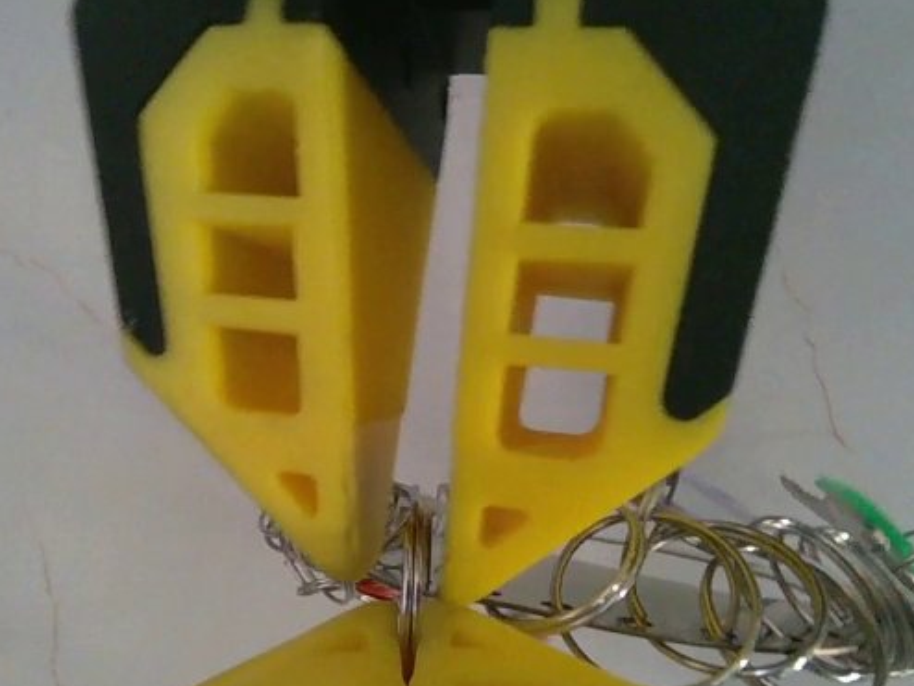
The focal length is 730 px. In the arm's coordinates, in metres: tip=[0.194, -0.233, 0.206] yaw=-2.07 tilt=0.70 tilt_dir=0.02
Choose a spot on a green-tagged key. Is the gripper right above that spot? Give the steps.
Green-tagged key: at (866, 513)
Where the gripper would land: (611, 535)
Offset right in the picture: about 0.082 m
Offset up in the picture: about 0.008 m
Picture right, in the arm's axes = (cos(yaw), sin(yaw)) = (cos(-2.07), sin(-2.07)) = (-0.479, -0.878)
Picture up, in the arm's axes = (-sin(yaw), cos(yaw)) = (0.878, -0.479)
Move = offset right * picture right + offset up * picture up = 0.082 * (-0.479, -0.878) + 0.008 * (0.878, -0.479) = (-0.032, -0.076) m
Target = tip + move = (0.194, -0.233) + (-0.032, -0.076) = (0.162, -0.309) m
Distance to move = sqrt((-0.032)^2 + (-0.076)^2) = 0.082 m
Lined up (within 0.02 m)? 0.082 >= 0.02, so no
